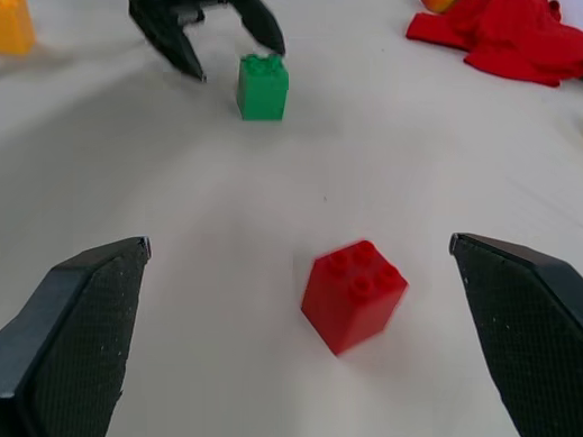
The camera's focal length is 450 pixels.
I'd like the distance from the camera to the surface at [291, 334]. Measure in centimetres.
It's 21.4 centimetres away.
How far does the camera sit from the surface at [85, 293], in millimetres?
I'd say 69 millimetres.
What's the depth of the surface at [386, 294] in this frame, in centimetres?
Roughly 18.9 centimetres.
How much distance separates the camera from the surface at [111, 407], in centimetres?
Maybe 7.7 centimetres.
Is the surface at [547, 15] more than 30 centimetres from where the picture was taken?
yes
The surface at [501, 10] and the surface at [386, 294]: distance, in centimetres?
Roughly 48.5 centimetres in a straight line.
